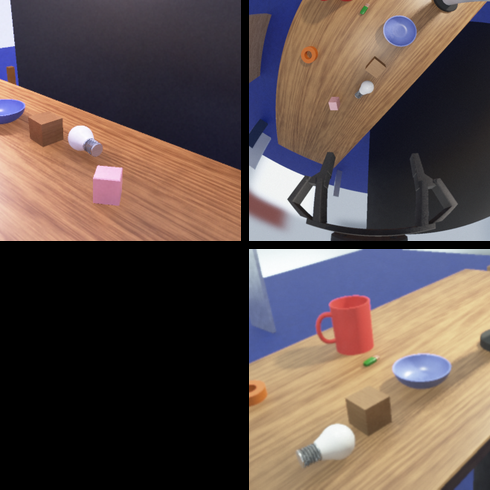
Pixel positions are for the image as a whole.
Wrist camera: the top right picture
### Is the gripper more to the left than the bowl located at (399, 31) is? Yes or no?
Yes.

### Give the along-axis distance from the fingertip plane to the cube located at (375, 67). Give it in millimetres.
295 millimetres.

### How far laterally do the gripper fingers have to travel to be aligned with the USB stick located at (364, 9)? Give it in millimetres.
33 millimetres to the left.

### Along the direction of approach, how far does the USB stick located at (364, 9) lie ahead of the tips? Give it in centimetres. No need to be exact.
33 centimetres.

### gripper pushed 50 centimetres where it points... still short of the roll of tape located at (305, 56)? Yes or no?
No.

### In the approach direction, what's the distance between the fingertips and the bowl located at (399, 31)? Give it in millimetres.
339 millimetres.

